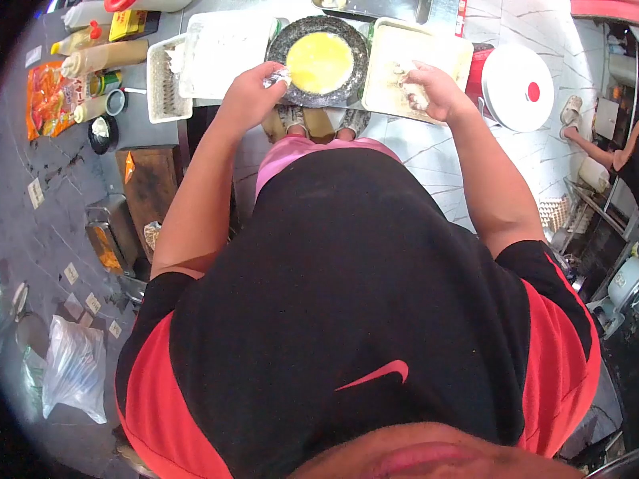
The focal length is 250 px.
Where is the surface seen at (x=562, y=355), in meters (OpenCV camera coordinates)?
(0.182, 0.094, 0.100)

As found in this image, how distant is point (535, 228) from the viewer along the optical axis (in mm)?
251

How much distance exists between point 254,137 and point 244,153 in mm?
125

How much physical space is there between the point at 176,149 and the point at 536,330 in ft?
2.709

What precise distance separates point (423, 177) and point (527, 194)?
4.254ft

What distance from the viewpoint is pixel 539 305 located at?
0.137m

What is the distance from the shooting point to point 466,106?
0.322 meters

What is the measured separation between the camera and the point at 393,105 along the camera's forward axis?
45.5cm

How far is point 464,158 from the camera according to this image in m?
0.360

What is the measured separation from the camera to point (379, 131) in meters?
1.272

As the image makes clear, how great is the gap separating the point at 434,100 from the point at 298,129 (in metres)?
0.997

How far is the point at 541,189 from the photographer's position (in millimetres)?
1353

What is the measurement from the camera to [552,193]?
1332mm

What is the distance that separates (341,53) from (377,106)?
14.6cm

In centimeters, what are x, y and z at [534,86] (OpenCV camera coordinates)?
(55.8, -41.6, 35.8)

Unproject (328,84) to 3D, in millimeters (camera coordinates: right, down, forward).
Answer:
(11, -336, 456)

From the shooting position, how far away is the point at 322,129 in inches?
52.28
